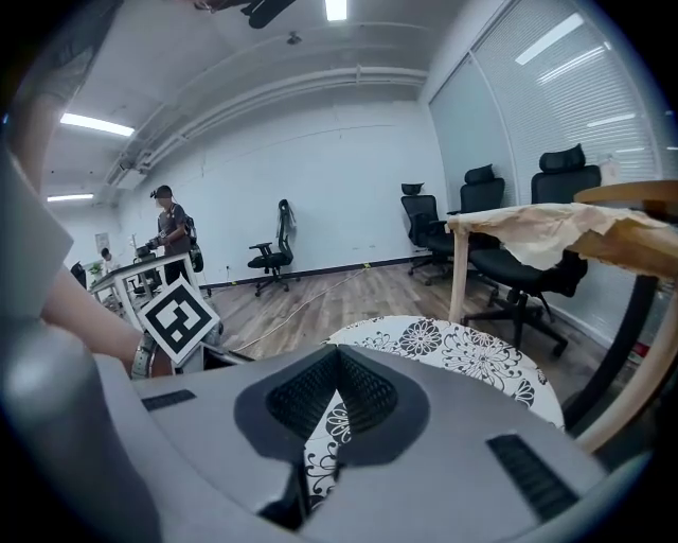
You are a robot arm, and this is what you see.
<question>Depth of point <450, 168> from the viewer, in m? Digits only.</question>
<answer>1.60</answer>
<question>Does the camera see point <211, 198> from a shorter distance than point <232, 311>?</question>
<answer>Nope.</answer>
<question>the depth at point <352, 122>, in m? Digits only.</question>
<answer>1.83</answer>
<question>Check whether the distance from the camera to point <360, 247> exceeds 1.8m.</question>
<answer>Yep.</answer>
